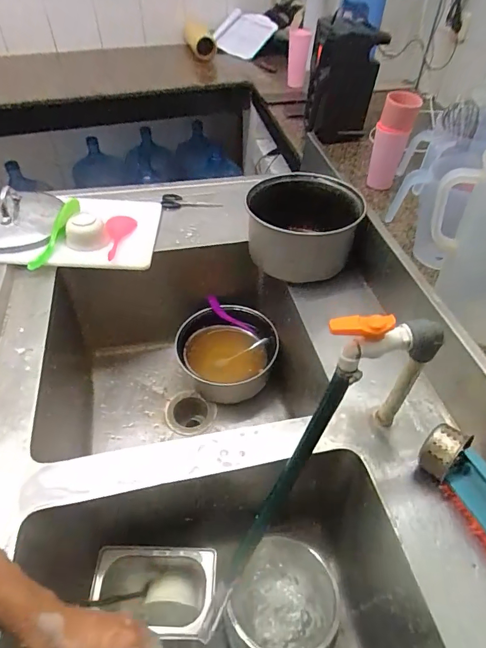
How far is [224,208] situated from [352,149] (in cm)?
51.5

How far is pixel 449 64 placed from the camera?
1.436 m

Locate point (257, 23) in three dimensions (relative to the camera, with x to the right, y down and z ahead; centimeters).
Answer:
(7.3, -151.5, 205.1)

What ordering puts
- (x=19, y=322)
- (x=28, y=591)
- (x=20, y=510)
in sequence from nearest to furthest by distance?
(x=28, y=591)
(x=20, y=510)
(x=19, y=322)

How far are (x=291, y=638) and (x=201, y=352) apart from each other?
1.923 ft

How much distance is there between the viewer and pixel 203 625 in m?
0.563

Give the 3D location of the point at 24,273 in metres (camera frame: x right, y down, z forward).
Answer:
(-0.452, -0.105, 0.841)

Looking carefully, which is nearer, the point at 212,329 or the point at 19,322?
the point at 19,322

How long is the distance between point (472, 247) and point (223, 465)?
1.732 ft

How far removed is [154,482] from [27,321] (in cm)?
41.6

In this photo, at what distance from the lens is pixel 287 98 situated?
147.9cm

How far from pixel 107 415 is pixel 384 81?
148.8cm

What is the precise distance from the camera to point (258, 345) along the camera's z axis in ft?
3.360

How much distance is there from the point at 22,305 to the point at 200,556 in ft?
1.836

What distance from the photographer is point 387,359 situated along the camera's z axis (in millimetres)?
621

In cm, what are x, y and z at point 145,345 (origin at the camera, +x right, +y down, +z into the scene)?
(-26.3, 5.9, 110.3)

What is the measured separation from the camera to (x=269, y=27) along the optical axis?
6.701 ft

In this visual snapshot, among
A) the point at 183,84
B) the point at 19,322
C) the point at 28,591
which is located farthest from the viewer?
the point at 183,84

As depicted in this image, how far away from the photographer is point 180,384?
1.030m

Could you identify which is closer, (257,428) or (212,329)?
(257,428)

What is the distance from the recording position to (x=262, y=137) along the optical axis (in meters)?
1.684

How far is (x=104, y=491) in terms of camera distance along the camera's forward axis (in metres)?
0.544

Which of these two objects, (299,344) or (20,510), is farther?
(299,344)
